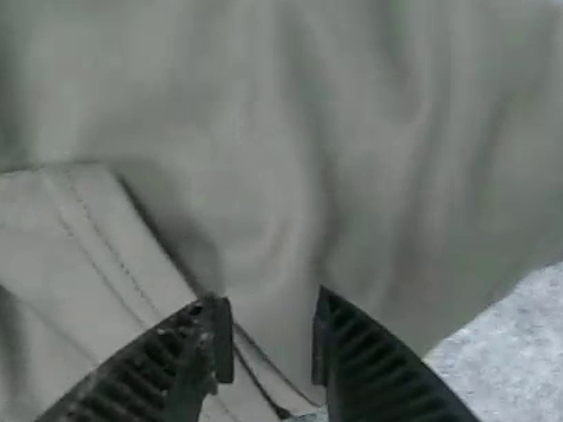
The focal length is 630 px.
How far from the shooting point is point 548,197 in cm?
17.5

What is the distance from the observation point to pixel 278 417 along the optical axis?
19.7cm

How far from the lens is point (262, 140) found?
0.565ft

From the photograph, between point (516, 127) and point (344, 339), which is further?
point (516, 127)

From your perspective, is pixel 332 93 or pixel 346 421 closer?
pixel 346 421

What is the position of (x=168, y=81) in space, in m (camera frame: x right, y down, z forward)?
(-0.030, -0.035, 0.169)

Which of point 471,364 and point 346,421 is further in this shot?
point 471,364

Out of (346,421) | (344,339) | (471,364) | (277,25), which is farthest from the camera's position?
(471,364)

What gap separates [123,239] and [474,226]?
0.097 metres

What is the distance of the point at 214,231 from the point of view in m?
0.178

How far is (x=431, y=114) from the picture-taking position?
0.170m

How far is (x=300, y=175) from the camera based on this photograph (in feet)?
0.569

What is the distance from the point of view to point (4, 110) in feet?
0.565

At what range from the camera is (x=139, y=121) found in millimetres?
172

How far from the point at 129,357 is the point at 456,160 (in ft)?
0.345

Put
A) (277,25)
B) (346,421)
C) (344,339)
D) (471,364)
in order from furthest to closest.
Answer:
(471,364), (277,25), (344,339), (346,421)

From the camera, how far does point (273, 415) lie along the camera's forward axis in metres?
0.193

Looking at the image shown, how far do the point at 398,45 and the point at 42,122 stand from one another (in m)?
0.098

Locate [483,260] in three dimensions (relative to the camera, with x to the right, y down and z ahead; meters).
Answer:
(0.058, 0.014, 0.184)

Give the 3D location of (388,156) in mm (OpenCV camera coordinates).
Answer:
(29, -15, 173)

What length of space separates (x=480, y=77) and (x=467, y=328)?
0.079m

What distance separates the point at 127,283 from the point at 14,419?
0.066 metres

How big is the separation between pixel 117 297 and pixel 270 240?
0.146 ft
